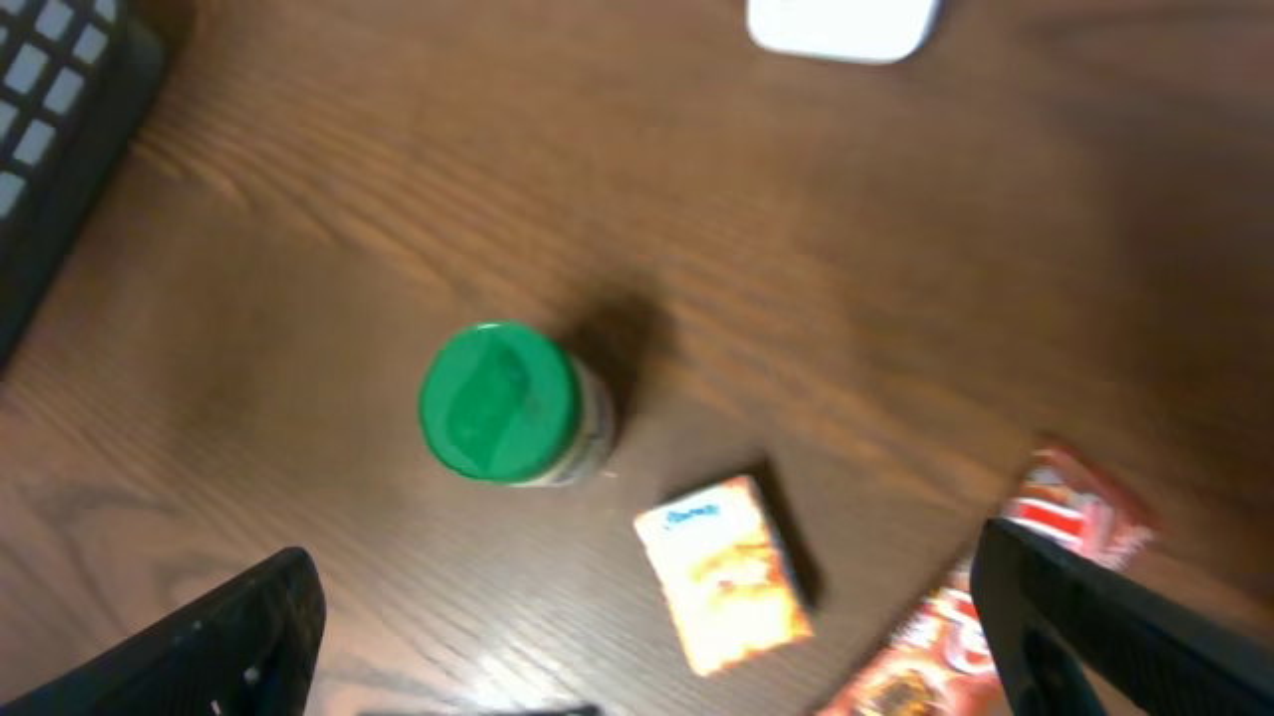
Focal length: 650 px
Prompt: If you're looking at the orange packet at (709, 537) in the image and want to look at the jar next, which way do you shift your gaze, left or right?
Response: Left.

Prompt: If a sheet were pulled sideways across the picture so it covered the orange packet at (709, 537) before the jar, which side would it come from, right or left?
Response: Right.

